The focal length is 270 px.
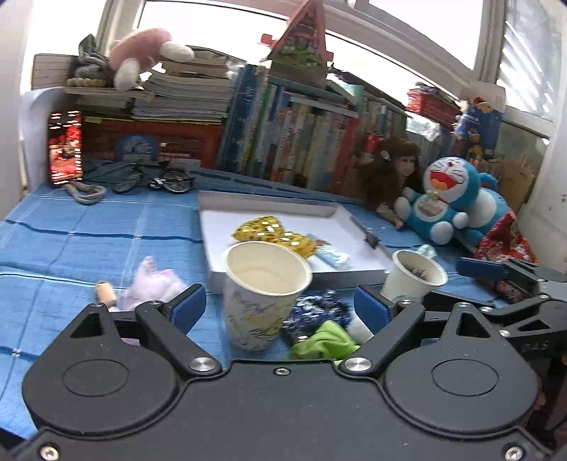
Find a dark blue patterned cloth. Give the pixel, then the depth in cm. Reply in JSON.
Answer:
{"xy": [316, 311], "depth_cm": 28.0}

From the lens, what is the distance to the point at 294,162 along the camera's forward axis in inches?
28.45

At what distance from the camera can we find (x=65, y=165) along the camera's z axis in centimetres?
40.7

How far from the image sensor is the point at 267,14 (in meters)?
0.630

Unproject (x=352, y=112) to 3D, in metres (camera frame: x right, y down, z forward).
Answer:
(0.195, -0.309, 0.674)

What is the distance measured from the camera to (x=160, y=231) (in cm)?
37.4

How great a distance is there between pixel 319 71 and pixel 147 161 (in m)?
0.507

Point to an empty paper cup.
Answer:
[264,283]

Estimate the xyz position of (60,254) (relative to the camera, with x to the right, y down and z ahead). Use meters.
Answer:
(-0.297, 0.041, 0.260)

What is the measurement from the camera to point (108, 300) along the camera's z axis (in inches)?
8.99

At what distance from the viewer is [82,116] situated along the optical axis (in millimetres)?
417

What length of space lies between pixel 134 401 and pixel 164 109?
1.887 ft

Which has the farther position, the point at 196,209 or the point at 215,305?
the point at 196,209

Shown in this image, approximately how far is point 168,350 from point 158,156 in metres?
0.577

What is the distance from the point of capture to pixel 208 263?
30.4cm

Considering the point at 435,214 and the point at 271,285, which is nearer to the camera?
the point at 271,285

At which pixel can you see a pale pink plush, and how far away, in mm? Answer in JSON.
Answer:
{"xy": [152, 283], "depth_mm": 231}

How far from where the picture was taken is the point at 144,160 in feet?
1.731

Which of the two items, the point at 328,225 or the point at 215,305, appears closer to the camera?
the point at 215,305

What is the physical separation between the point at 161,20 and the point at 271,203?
2.267 feet

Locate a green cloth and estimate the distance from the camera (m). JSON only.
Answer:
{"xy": [324, 342], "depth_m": 0.209}
